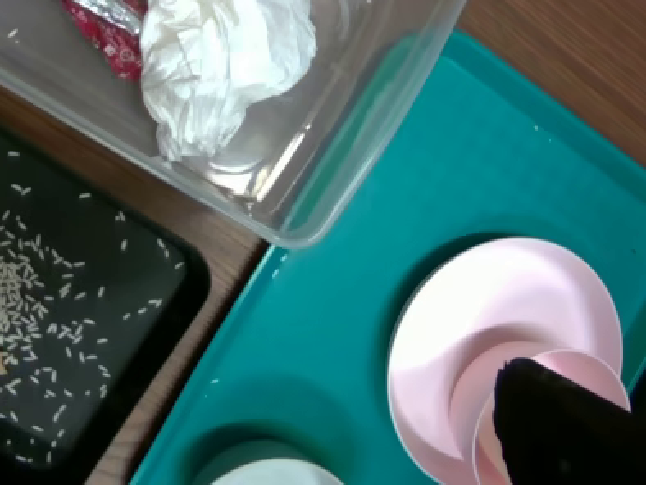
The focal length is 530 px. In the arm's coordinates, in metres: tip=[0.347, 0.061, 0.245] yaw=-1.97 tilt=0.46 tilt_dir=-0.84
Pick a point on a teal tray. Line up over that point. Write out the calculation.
Teal tray: pixel (495, 167)
Spot straight below the gripper: (162, 227)
Gap right in the image ≈ 0.239 m
Gap up in the image ≈ 0.040 m
Image right, in the arm's axes = (cos(yaw), sin(yaw)) = (cos(-1.97), sin(-1.97)) = (-0.389, -0.921)
Image up, in the arm's axes = (-sin(yaw), cos(yaw)) = (0.921, -0.389)
Move = gap right × image right + gap up × image up = 0.239 × (-0.389, -0.921) + 0.040 × (0.921, -0.389) = (-0.056, -0.236) m
Target = tip + move = (0.347, 0.061) + (-0.056, -0.236) = (0.291, -0.175) m
Length of the move = √((-0.056)² + (-0.236)²) = 0.243 m
Lined up to begin with (within 0.02 m)? 0.243 ≥ 0.02, so no
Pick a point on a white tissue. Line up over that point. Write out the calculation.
White tissue: pixel (227, 31)
Spot straight below the gripper: (162, 227)
Gap right in the image ≈ 0.032 m
Gap up in the image ≈ 0.114 m
Image right, in the arm's axes = (cos(yaw), sin(yaw)) = (cos(-1.97), sin(-1.97)) = (-0.389, -0.921)
Image up, in the arm's axes = (-sin(yaw), cos(yaw)) = (0.921, -0.389)
Move = gap right × image right + gap up × image up = 0.032 × (-0.389, -0.921) + 0.114 × (0.921, -0.389) = (0.093, -0.074) m
Target = tip + move = (0.347, 0.061) + (0.093, -0.074) = (0.440, -0.013) m
Length of the move = √(0.093² + (-0.074)²) = 0.119 m
Lined up to begin with (within 0.02 m)? 0.119 ≥ 0.02, so no
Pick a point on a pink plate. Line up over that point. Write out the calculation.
Pink plate: pixel (517, 290)
Spot straight below the gripper: (162, 227)
Gap right in the image ≈ 0.255 m
Gap up in the image ≈ -0.049 m
Image right, in the arm's axes = (cos(yaw), sin(yaw)) = (cos(-1.97), sin(-1.97)) = (-0.389, -0.921)
Image up, in the arm's axes = (-sin(yaw), cos(yaw)) = (0.921, -0.389)
Move = gap right × image right + gap up × image up = 0.255 × (-0.389, -0.921) + (-0.049) × (0.921, -0.389) = (-0.144, -0.216) m
Target = tip + move = (0.347, 0.061) + (-0.144, -0.216) = (0.203, -0.155) m
Length of the move = √((-0.144)² + (-0.216)²) = 0.260 m
Lined up to begin with (within 0.02 m)? 0.260 ≥ 0.02, so no
